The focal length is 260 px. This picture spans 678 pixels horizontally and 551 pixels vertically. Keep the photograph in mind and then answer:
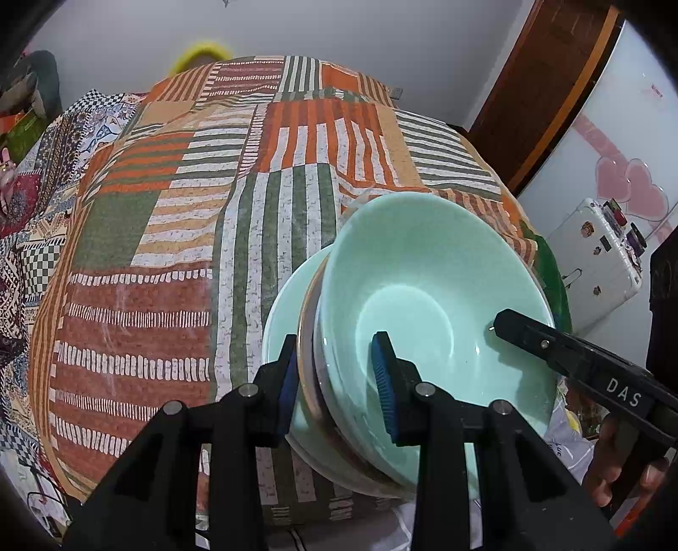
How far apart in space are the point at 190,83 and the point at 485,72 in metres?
2.19

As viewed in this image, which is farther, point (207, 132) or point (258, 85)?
point (258, 85)

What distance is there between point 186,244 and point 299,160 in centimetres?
13.7

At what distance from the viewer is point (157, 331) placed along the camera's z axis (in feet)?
0.52

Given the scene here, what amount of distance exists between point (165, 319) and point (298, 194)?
0.498 feet

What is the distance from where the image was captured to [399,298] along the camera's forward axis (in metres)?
0.14

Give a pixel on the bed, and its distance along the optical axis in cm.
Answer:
(170,254), 18.5 cm

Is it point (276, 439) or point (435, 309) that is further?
point (435, 309)

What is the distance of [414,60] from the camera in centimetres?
126.0

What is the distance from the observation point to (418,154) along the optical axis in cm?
32.2

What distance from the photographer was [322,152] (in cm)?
24.8

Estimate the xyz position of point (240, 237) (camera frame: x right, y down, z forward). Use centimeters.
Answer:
(-8.1, -3.0, 19.8)

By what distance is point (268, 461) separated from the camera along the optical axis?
0.408 feet

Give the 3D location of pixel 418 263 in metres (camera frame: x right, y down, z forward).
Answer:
(0.045, -0.006, 0.144)

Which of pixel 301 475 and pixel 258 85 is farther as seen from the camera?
pixel 258 85

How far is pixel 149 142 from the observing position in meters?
0.25

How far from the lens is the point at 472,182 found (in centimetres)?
29.9

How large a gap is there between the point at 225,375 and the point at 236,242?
0.10m
